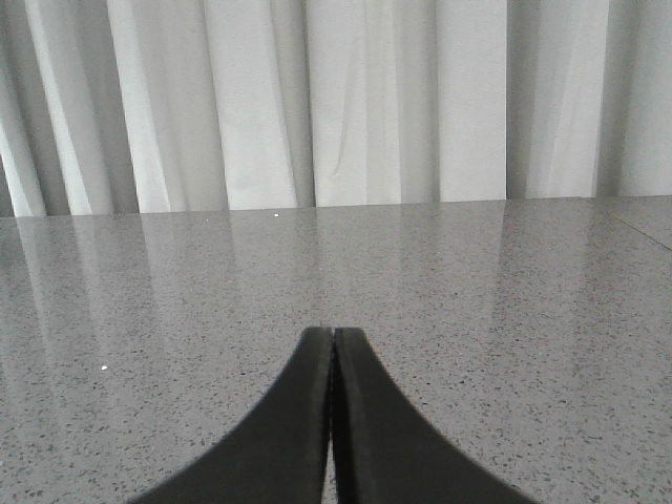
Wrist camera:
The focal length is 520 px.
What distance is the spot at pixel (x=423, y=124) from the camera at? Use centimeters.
71.8 cm.
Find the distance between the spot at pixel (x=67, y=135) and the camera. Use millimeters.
715 mm.
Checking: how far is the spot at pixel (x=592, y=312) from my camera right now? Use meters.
0.422 m.
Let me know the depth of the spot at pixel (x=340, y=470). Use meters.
0.091 m.
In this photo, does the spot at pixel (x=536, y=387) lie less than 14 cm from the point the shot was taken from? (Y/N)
N.
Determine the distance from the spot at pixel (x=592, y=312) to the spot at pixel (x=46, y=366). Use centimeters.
42.2 cm.
